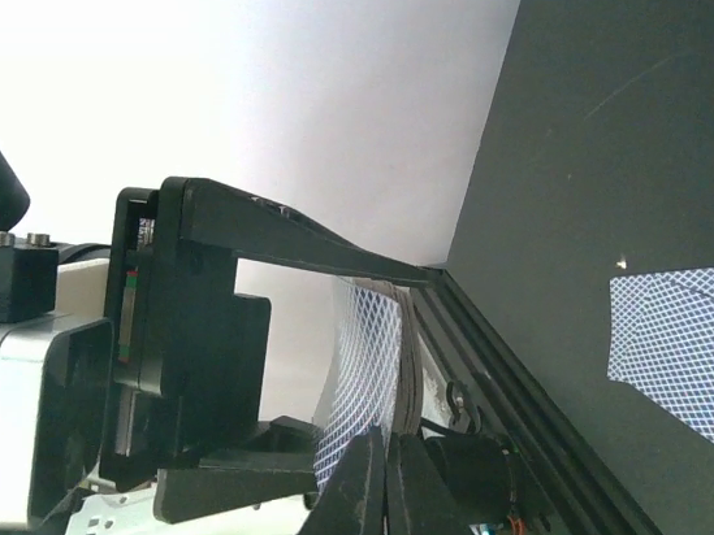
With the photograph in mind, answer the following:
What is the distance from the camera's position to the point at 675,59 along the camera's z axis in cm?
28.4

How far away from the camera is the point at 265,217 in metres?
0.159

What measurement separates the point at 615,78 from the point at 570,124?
49 mm

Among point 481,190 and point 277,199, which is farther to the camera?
point 277,199

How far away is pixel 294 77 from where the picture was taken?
535 millimetres

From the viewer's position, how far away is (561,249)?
1.200 ft

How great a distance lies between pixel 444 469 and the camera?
0.343 m

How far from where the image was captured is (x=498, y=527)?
0.365m

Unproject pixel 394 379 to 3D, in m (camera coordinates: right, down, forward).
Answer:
(0.008, 0.023, 0.103)

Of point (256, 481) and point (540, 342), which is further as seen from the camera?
point (540, 342)

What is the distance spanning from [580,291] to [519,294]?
0.077 meters

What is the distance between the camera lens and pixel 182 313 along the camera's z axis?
166mm

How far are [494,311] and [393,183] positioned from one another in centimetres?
22.0

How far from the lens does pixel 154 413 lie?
0.169 m

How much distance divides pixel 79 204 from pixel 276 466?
1.617ft

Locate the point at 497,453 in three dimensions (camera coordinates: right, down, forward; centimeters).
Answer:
(10.2, 13.5, 36.2)

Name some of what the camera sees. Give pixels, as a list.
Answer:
- top card [354, 388]

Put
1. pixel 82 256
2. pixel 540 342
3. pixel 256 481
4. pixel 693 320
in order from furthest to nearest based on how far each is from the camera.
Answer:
pixel 540 342 > pixel 693 320 > pixel 82 256 > pixel 256 481
